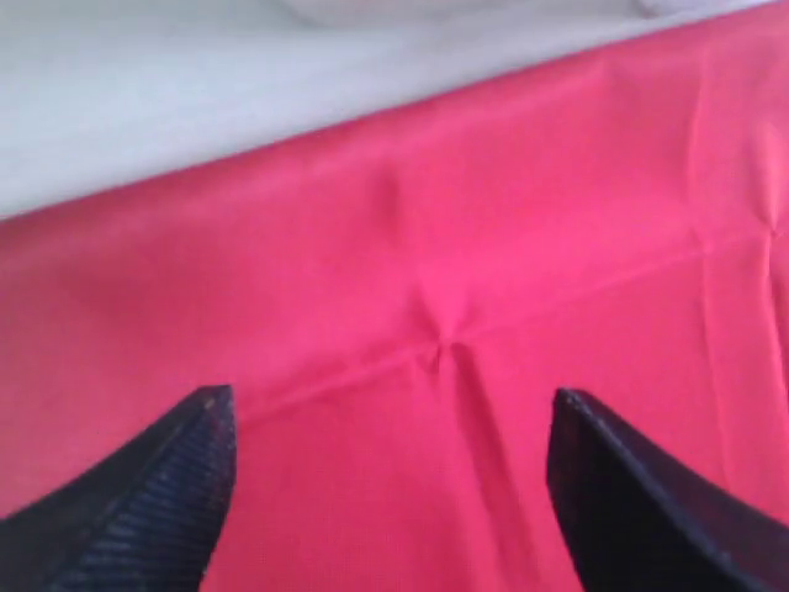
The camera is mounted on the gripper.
How far forward of the tool tip is the cloth at x=419, y=247, along the tool axis?
around 18.5 centimetres
What lateral offset separates the cloth at x=419, y=247 from the gripper's fingertips?
right 1.2 centimetres
